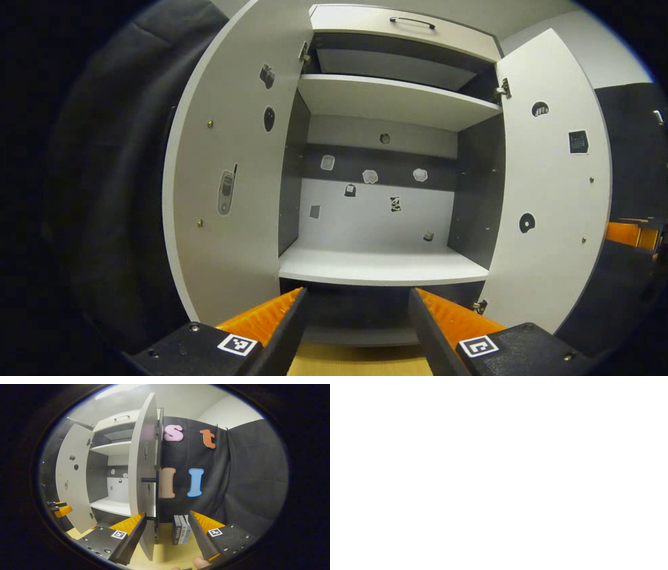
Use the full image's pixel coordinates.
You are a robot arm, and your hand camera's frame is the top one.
Q1. camera distance: point (495, 122) less than the cabinet seen at (380, 221)? Yes or no?
A1. Yes

Q2. How far is point (515, 269) from where the picture was taken? Reply in plain English.
A2. The estimated depth of point (515, 269) from the camera is 10.4 inches.

Q3. Judging from the image, how far is point (344, 70) from the cabinet seen at (380, 221)? Reply in plain English.
A3. Between point (344, 70) and the cabinet seen at (380, 221), the distance is 22.7 inches.

Q4. At what distance from the camera does point (272, 46) appear? Reply in plain English.
A4. The estimated depth of point (272, 46) from the camera is 9.8 inches.

Q5. Which has the lower depth value, point (201, 315) or point (344, 70)? Reply in plain English.
A5. Of point (201, 315) and point (344, 70), the camera is closer to point (201, 315).

Q6. Of the two, point (435, 347) and point (507, 106), which is closest to the camera? Reply in plain English.
A6. Between point (435, 347) and point (507, 106), the lens is nearest to point (435, 347).

